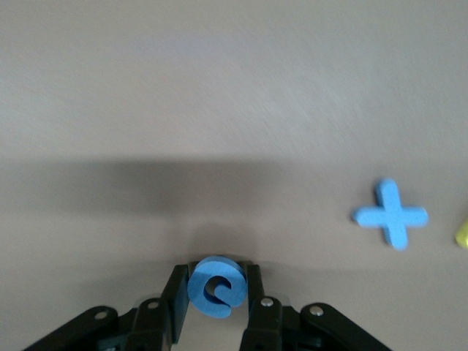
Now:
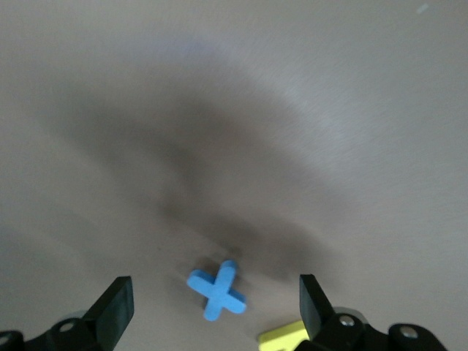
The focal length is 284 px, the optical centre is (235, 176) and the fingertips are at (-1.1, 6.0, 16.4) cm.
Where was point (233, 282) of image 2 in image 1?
[401, 196]
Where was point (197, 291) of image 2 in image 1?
[372, 227]
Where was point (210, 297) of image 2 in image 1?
[388, 226]
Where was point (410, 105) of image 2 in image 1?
out of view
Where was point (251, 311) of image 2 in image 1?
[433, 218]
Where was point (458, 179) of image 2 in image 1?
out of view
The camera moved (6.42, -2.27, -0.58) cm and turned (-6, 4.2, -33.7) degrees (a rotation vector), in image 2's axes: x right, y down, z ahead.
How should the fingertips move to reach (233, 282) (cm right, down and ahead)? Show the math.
Same point in image 1: (401, 196)
Lens distortion: small
With the camera's turn undone = (401, 196) rotated by (6, -4.2, 33.7) degrees = (344, 246)
Shift in x = 344 - 233 = 111 px
Pixels from centre = 344 - 235 = 109 px
Depth = (focal length · move right - pixels from centre · move ahead) / shift = (284 · 6.42 - 109 · (-0.58)) / 111 = (1823.28 - (-63.22)) / 111 = 1886.5 / 111 = 17.0 cm
Right of the camera = (x - centre x) · depth / focal length = (233 - 235) · 17.0 / 284 = -0.1 cm
Down from the camera = (y - centre y) · depth / focal length = (282 - 176) · 17.0 / 284 = 6.3 cm
From the fingertips = (right, down, depth) - fingertips = (-0.1, 6.3, 17.0) - (-1.1, 6.0, 16.4) = (1.0, 0.3, 0.6) cm
Is that point where the fingertips would close? yes
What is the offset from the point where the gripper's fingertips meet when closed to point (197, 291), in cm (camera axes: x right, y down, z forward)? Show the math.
Same point in image 1: (372, 227)
Lens distortion: small
With the camera's turn undone = (372, 227) rotated by (6, -4.2, 33.7) degrees = (305, 255)
Shift in x = 305 - 197 = 108 px
Pixels from centre = 305 - 235 = 70 px
Depth = (focal length · move right - pixels from centre · move ahead) / shift = (284 · 6.42 - 70 · (-0.58)) / 108 = (1823.28 - (-40.6)) / 108 = 1863.88 / 108 = 17.3 cm
Right of the camera = (x - centre x) · depth / focal length = (197 - 235) · 17.3 / 284 = -2.3 cm
Down from the camera = (y - centre y) · depth / focal length = (291 - 176) · 17.3 / 284 = 7.0 cm
From the fingertips = (right, down, depth) - fingertips = (-2.3, 7.0, 17.3) - (-1.1, 6.0, 16.4) = (-1.2, 1.0, 0.9) cm
Is that point where the fingertips would close? maybe
